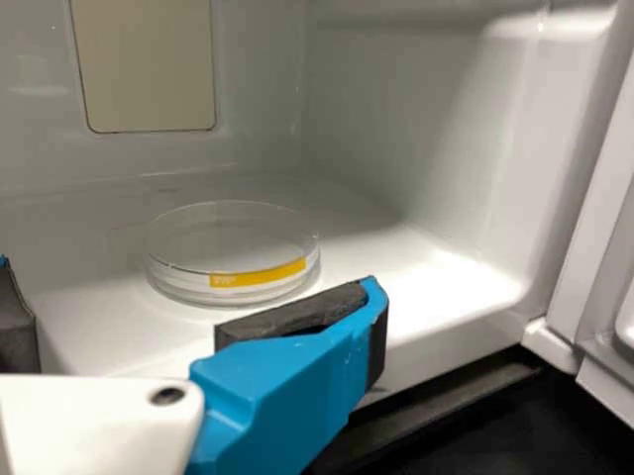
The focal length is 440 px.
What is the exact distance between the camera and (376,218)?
33.0cm

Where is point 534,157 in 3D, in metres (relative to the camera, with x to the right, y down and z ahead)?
(0.109, -0.038, 0.221)

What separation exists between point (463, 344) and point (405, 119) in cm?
15.4

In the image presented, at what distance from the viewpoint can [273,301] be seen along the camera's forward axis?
0.724ft

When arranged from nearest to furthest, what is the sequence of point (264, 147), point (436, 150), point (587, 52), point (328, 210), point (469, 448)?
point (587, 52)
point (469, 448)
point (436, 150)
point (328, 210)
point (264, 147)

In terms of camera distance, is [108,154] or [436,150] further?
[108,154]

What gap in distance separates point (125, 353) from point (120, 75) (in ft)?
0.813

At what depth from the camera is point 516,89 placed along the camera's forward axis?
223 mm

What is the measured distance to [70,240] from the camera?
27.6cm

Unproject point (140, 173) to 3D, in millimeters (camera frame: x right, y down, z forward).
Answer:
(-148, -52, 383)

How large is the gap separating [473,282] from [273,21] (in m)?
0.275

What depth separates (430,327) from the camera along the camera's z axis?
0.212 metres

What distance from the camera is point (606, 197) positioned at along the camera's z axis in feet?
0.662

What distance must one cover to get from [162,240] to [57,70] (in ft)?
0.578

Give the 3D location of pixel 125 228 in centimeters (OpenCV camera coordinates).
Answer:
(-12.5, -0.4, 29.7)

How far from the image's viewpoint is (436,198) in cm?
28.6

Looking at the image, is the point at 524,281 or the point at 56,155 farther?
the point at 56,155

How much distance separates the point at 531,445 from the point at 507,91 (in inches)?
7.31

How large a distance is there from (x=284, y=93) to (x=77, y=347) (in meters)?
0.290

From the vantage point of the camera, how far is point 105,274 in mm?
241

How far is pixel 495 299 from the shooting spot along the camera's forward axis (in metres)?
0.236

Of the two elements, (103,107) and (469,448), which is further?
(103,107)

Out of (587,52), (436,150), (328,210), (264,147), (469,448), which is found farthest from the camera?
(264,147)
